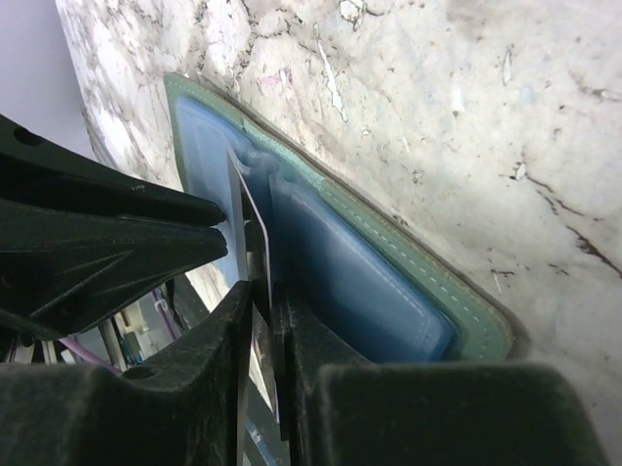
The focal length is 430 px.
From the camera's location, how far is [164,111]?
0.775 ft

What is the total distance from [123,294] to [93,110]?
1.428ft

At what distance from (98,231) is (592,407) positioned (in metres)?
0.145

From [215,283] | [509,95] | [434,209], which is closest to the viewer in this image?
[509,95]

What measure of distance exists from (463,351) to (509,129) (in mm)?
46

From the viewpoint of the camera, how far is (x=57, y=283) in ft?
0.512

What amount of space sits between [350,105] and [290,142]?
33 mm

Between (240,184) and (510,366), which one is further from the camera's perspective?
(240,184)

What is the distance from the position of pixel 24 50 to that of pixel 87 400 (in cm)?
68.0

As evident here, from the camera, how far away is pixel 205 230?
16.8 centimetres

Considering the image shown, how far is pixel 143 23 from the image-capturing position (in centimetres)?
21.8

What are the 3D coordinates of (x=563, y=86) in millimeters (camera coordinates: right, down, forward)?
(35, -20, 60)

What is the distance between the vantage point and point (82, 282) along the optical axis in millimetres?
158

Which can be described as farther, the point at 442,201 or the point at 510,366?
the point at 442,201

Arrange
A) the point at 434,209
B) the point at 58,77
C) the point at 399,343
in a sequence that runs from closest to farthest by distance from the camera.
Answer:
the point at 434,209
the point at 399,343
the point at 58,77

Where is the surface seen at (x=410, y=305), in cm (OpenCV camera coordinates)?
(2.3, 1.7, 9.9)

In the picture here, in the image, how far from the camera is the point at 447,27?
72mm

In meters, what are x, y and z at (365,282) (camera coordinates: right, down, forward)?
(0.014, 0.013, 0.112)

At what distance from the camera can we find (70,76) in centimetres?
58.8

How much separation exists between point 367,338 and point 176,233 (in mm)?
84

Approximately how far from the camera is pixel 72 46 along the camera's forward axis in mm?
497

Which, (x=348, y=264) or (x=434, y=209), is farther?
(x=348, y=264)

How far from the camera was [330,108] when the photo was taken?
0.106 meters
